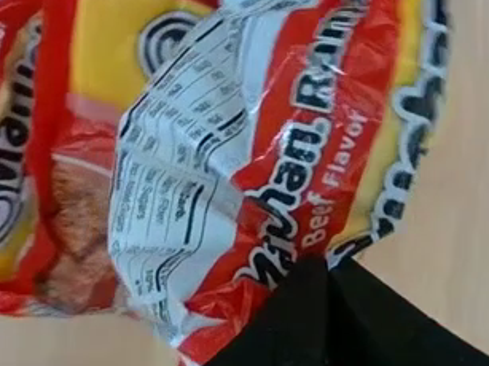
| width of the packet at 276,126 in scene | 60 millimeters |
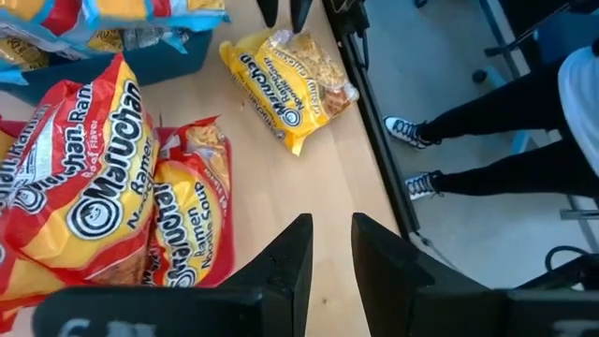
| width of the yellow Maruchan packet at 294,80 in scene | 131 millimeters |
